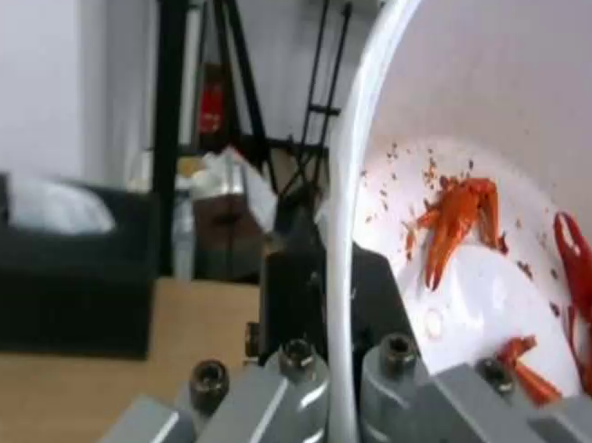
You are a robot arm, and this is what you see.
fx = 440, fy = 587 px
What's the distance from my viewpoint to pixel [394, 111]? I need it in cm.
About 19.5 centimetres from the camera.
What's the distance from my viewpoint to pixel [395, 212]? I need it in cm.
About 20.0 centimetres from the camera.
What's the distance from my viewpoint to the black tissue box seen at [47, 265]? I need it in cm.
About 41.5 centimetres from the camera.
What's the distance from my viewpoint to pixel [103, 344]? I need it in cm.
About 45.2 centimetres from the camera.
